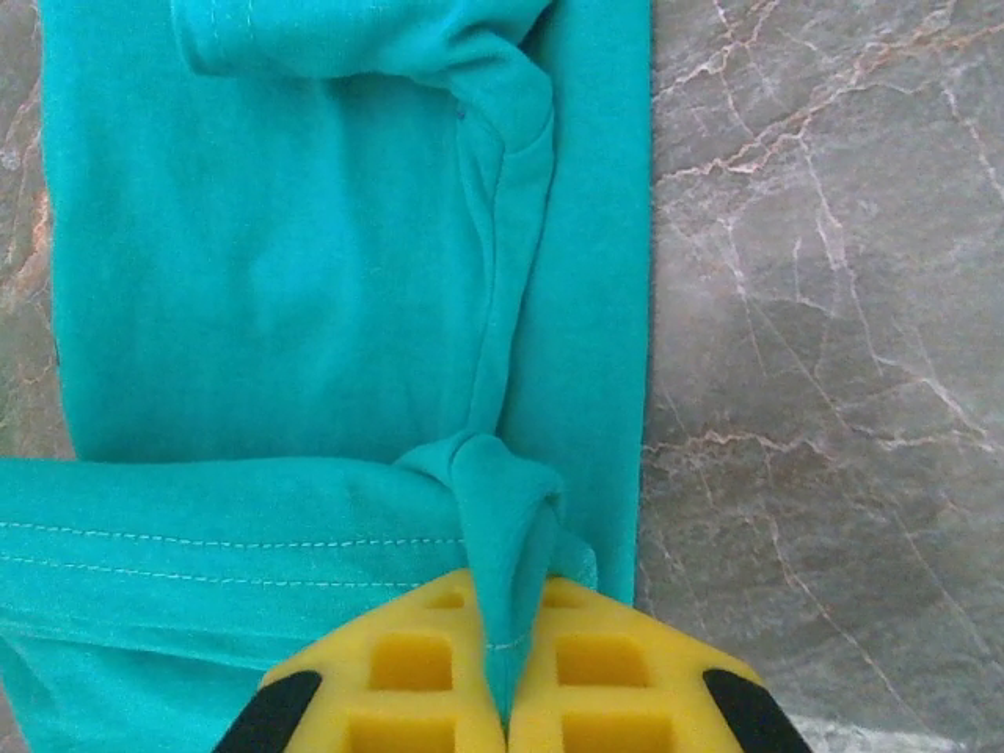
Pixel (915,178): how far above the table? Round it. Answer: It's 0cm up.
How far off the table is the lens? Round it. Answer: It's 12cm up.
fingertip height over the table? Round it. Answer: The tips are 4cm up.
